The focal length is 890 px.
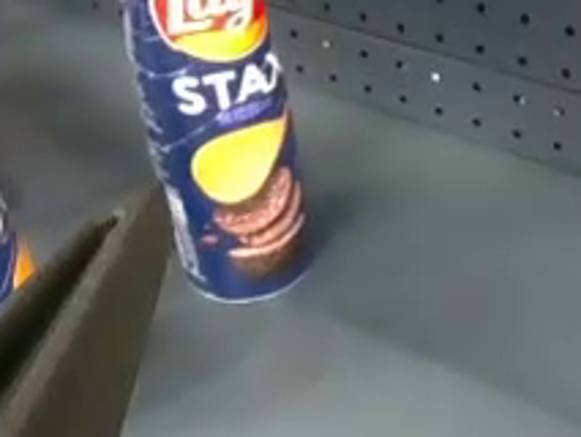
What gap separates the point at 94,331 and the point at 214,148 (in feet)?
0.912

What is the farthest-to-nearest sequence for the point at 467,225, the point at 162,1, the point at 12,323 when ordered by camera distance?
the point at 467,225
the point at 162,1
the point at 12,323

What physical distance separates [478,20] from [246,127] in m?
0.159

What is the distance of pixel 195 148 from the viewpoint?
1.239ft

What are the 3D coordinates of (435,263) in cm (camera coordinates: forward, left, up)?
(44.2, -7.2, -2.3)

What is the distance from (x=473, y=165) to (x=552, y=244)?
0.244ft

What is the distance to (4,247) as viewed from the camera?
323 mm

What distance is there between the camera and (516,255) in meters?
0.440

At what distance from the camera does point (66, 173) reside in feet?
1.756

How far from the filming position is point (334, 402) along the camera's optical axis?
388 millimetres

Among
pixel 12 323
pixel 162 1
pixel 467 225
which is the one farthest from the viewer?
pixel 467 225

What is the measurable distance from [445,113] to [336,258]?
0.120 meters

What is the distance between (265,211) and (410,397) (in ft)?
0.340

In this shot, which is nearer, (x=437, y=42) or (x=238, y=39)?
(x=238, y=39)

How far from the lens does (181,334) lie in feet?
1.412

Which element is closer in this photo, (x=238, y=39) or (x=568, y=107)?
(x=238, y=39)

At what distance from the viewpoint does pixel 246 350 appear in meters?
0.418

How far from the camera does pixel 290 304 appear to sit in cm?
43.4

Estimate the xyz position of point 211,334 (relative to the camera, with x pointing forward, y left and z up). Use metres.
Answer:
(0.428, 0.035, -0.055)

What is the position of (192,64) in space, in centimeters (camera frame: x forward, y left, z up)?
(34.9, 3.5, 5.7)

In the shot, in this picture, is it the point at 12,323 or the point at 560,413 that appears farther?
the point at 560,413

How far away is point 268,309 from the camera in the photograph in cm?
43.4

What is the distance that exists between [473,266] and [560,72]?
0.367 feet
